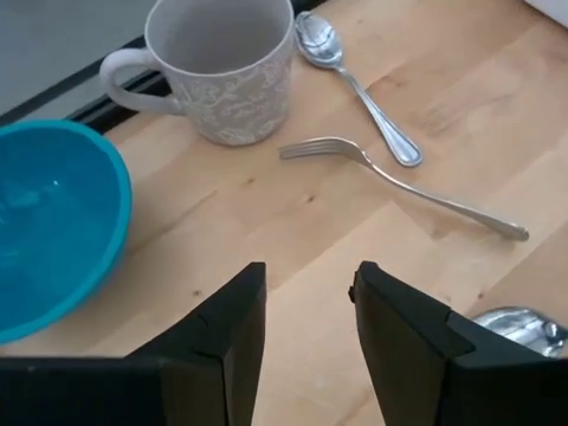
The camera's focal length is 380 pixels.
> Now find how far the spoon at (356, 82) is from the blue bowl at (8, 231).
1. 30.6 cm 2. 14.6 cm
1.
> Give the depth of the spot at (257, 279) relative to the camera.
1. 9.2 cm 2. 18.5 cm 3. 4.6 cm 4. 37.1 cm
1.
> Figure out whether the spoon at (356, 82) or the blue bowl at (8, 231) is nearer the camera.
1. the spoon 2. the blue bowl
2.
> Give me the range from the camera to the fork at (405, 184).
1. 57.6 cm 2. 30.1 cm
2.
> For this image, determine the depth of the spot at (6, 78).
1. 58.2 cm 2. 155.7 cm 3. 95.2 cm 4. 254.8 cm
2.
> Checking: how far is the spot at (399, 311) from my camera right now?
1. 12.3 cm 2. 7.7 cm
2.
